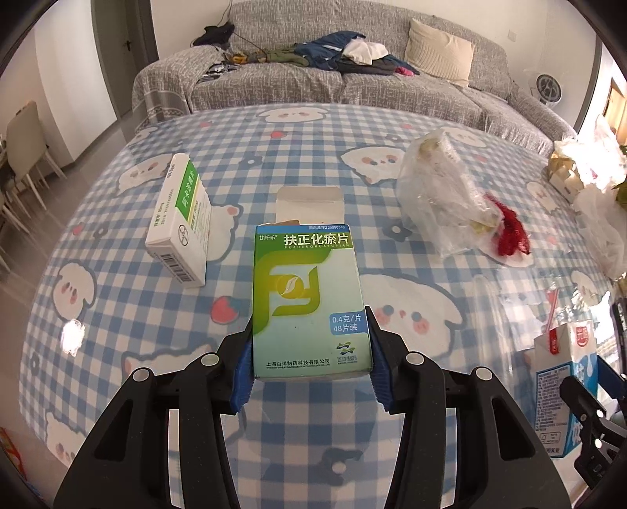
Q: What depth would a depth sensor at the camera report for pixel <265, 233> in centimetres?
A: 11.7cm
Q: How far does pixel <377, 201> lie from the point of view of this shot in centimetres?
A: 23.7cm
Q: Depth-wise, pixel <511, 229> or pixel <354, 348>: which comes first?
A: pixel <354, 348>
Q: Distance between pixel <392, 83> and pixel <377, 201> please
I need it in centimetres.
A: 82.9cm
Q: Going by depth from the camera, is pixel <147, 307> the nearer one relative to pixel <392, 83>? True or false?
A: true
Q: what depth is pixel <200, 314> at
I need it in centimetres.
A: 16.6cm
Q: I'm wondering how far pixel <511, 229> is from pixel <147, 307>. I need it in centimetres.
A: 36.7cm
